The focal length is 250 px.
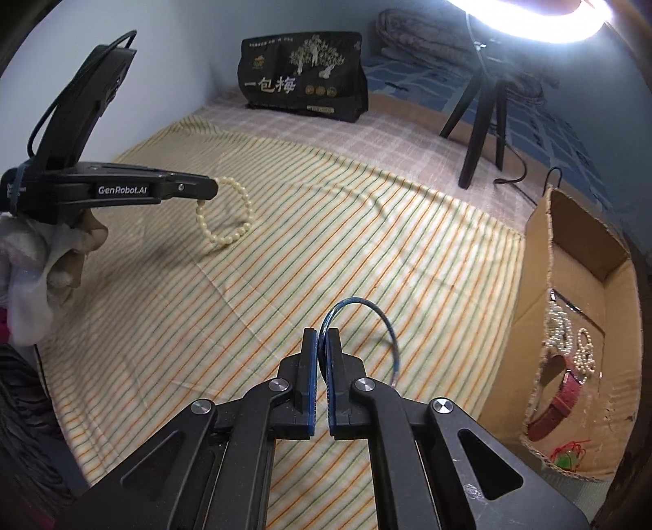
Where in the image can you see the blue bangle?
(359, 304)

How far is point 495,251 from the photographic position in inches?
7.97

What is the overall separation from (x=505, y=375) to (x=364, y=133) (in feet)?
1.10

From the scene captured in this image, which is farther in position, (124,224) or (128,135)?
(128,135)

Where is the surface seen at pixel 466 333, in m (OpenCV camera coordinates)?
(0.112, 0.048, 0.166)

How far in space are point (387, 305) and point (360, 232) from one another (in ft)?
0.24

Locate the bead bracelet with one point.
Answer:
(225,212)

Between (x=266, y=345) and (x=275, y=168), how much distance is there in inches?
7.97

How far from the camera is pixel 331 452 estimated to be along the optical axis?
132 millimetres

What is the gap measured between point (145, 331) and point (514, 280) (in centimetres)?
34.3

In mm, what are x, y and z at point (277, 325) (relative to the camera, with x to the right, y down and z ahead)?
(-31, 40, 180)

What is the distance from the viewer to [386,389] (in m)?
0.07

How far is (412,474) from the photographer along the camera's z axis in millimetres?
40

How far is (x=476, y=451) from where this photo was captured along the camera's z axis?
0.05 metres

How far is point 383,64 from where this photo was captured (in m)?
0.65

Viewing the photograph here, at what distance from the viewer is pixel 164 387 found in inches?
6.13

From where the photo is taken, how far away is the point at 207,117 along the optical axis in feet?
1.30

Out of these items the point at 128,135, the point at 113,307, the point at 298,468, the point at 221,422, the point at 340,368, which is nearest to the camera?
the point at 221,422

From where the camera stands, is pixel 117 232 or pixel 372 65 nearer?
pixel 117 232

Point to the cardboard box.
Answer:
(579, 261)
